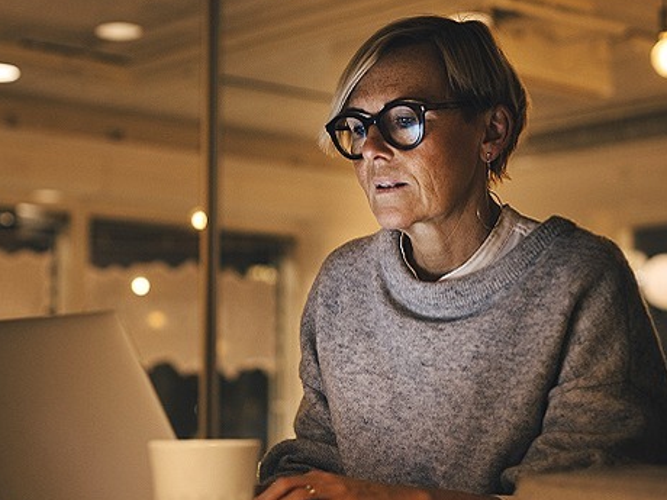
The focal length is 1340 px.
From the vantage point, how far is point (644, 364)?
59.3 inches

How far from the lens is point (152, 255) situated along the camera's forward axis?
6.96m

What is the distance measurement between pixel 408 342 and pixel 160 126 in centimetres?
519

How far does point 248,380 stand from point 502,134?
566 centimetres

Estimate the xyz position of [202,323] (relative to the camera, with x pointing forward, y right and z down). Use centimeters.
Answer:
(175, -17, 10)

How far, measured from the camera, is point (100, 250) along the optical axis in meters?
6.78

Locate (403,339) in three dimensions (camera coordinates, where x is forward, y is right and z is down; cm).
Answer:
(167, 9, 11)

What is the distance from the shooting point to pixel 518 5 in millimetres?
4728

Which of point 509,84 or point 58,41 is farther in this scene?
point 58,41

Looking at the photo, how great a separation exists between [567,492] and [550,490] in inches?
0.8

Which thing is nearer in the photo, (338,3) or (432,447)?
(432,447)

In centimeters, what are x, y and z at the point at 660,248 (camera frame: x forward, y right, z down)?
(654, 159, -1)

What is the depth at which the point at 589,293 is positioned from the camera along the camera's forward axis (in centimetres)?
155

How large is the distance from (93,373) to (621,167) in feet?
18.7

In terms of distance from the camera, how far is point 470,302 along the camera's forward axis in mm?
1632

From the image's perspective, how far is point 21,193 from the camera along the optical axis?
6.33 metres

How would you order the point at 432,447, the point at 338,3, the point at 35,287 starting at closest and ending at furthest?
the point at 432,447
the point at 338,3
the point at 35,287

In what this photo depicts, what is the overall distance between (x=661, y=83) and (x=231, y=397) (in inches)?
113

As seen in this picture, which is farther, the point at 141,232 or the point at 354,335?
the point at 141,232

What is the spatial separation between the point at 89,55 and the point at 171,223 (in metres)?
1.49

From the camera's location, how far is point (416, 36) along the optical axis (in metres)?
1.74

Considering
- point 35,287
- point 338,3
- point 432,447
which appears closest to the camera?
point 432,447

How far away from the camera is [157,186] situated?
6695mm
